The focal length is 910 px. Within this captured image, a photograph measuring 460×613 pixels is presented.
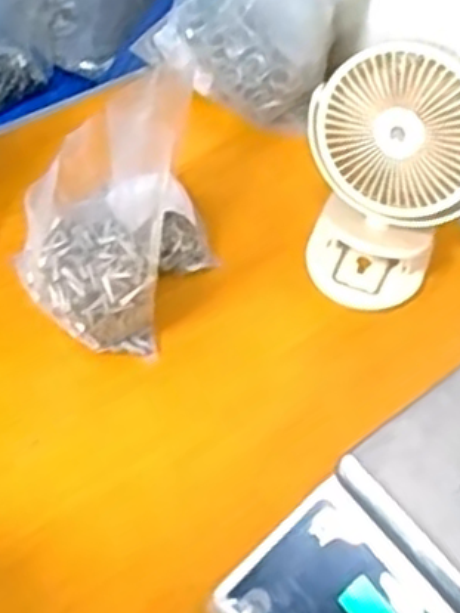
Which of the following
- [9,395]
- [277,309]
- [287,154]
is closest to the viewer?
[9,395]

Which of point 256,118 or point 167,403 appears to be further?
point 256,118

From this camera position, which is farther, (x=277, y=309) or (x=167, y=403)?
(x=277, y=309)

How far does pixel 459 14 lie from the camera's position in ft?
2.554

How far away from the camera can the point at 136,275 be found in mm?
668

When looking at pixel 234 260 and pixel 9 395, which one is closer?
pixel 9 395

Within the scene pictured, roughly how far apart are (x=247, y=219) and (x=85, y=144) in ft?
0.720

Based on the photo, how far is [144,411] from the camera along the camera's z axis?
0.676 meters

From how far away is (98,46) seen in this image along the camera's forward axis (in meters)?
0.989

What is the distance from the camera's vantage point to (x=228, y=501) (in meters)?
0.640

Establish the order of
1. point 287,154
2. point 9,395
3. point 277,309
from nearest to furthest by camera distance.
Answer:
1. point 9,395
2. point 277,309
3. point 287,154

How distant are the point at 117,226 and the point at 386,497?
29.0 cm

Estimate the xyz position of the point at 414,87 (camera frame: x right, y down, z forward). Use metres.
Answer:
(0.139, -0.164, 0.674)

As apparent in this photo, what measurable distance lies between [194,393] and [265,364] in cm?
6.3

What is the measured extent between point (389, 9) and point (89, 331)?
38.6 centimetres

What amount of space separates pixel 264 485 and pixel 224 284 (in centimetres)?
18.0

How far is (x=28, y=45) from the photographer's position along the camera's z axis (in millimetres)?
1011

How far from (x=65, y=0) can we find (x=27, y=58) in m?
0.083

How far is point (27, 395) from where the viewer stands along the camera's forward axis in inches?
26.39

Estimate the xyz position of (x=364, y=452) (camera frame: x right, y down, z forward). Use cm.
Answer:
(8.0, 8.6, 55.7)

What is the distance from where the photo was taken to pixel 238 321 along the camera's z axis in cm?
73.7

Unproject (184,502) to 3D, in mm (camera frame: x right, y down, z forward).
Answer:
(-31, 132, 638)

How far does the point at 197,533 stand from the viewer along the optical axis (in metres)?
0.628
